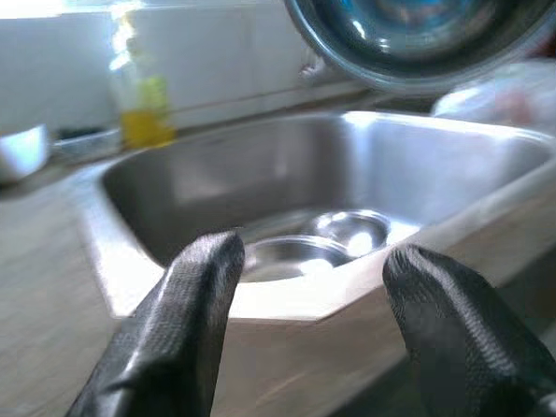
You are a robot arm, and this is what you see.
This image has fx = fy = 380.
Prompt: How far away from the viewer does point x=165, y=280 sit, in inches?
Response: Close to 2.9 in.

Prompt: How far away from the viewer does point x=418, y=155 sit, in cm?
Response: Depth: 58.4 cm.

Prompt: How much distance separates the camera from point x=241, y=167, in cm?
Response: Depth: 67.1 cm.

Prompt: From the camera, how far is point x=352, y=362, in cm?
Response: 14.8 cm, roughly.

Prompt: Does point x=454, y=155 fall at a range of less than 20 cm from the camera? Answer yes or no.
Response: No.

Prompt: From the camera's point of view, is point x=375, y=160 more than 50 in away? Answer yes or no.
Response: No.

